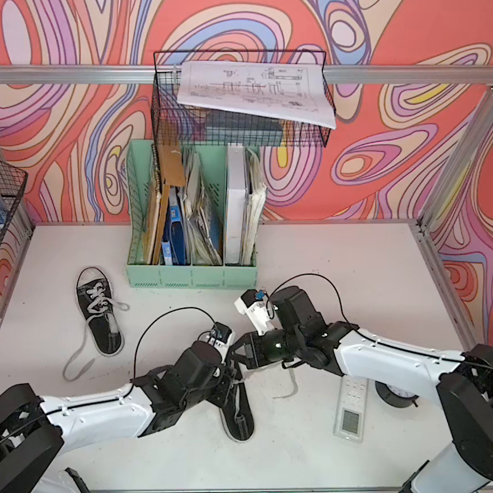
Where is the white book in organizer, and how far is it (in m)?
(235, 178), 0.946 m
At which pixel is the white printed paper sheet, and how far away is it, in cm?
(299, 91), 85.1 cm
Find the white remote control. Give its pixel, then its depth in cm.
(349, 414), 86.1 cm
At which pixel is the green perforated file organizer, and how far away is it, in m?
(210, 160), 1.080 m
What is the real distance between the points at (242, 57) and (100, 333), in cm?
69.5
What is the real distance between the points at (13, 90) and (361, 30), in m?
0.774
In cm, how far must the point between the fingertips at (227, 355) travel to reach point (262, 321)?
11.4
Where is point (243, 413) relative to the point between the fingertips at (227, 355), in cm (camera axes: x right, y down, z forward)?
3.0, 11.4, -1.7
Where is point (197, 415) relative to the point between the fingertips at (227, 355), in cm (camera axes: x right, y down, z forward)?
-6.3, 13.1, 1.5
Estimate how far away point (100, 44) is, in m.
0.890
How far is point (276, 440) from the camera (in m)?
0.847
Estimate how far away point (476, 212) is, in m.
1.040
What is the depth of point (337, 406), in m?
0.884
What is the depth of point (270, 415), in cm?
87.7
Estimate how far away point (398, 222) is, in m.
1.269
